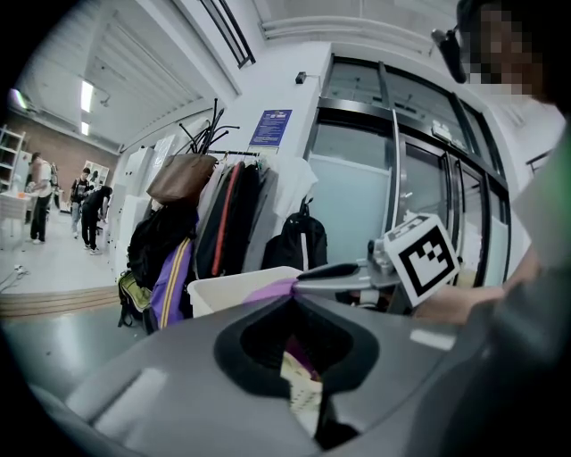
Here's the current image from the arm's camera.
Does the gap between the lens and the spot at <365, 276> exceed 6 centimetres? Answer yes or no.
Yes.
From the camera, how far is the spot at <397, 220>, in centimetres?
103.9 centimetres.
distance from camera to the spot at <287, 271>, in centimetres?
46.8 centimetres.
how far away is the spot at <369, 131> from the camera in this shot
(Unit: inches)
50.1 inches.
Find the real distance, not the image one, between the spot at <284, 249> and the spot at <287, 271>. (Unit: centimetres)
13.6 centimetres.
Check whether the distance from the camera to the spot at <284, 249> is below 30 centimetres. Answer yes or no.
No.
